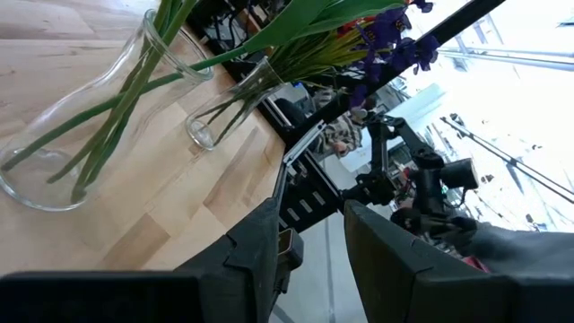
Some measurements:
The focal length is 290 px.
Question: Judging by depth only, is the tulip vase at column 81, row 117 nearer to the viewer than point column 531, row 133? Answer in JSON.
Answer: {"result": true}

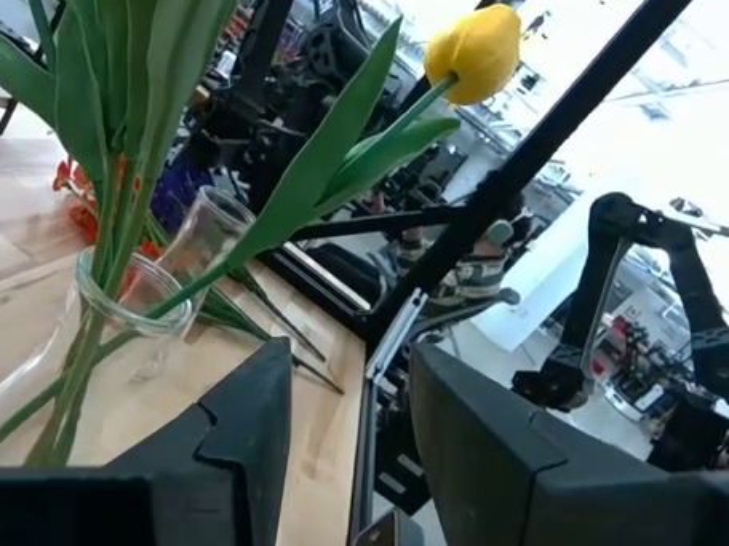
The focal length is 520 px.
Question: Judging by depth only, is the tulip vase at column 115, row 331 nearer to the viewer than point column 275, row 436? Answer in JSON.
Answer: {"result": false}

